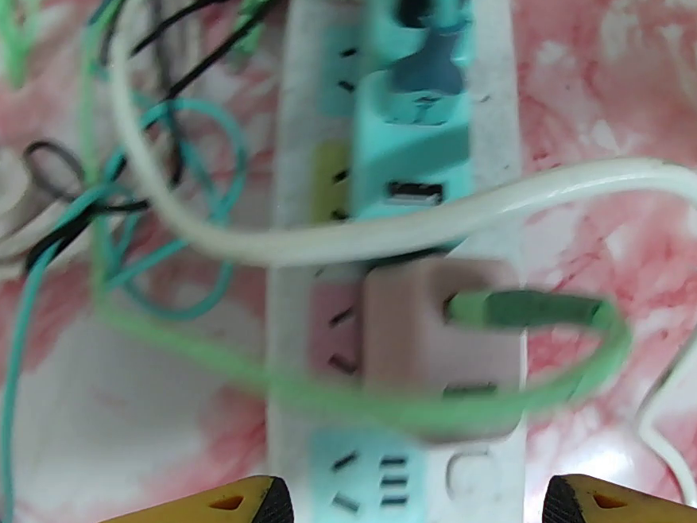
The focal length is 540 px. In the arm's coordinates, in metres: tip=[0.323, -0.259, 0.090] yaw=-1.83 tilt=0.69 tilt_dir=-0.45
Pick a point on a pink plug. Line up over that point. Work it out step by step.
Pink plug: at (399, 344)
Where the gripper would land: (354, 437)
Error right in the image: about 0.005 m
Error up in the image: about 0.026 m
Image right, in the arm's axes = (cos(yaw), sin(yaw)) = (cos(-1.83), sin(-1.83)) = (-0.256, -0.967)
Image up, in the arm's axes = (-sin(yaw), cos(yaw)) = (0.967, -0.256)
Move = error right * image right + error up * image up = 0.005 * (-0.256, -0.967) + 0.026 * (0.967, -0.256) = (0.024, -0.011) m
Goal = tip + move = (0.323, -0.259) + (0.024, -0.011) = (0.347, -0.270) m
Distance to move = sqrt(0.024^2 + (-0.011)^2) = 0.026 m
Lined up before the move (within 0.02 m)? 0.026 >= 0.02, so no
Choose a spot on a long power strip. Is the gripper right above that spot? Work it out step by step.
Long power strip: at (494, 65)
Where the gripper would land: (354, 437)
Error right in the image: about 0.045 m
Error up in the image: about 0.119 m
Image right, in the arm's axes = (cos(yaw), sin(yaw)) = (cos(-1.83), sin(-1.83)) = (-0.256, -0.967)
Image up, in the arm's axes = (-sin(yaw), cos(yaw)) = (0.967, -0.256)
Move = error right * image right + error up * image up = 0.045 * (-0.256, -0.967) + 0.119 * (0.967, -0.256) = (0.104, -0.074) m
Goal = tip + move = (0.323, -0.259) + (0.104, -0.074) = (0.427, -0.333) m
Distance to move = sqrt(0.104^2 + (-0.074)^2) = 0.128 m
Lined up (within 0.02 m)? 0.128 >= 0.02, so no
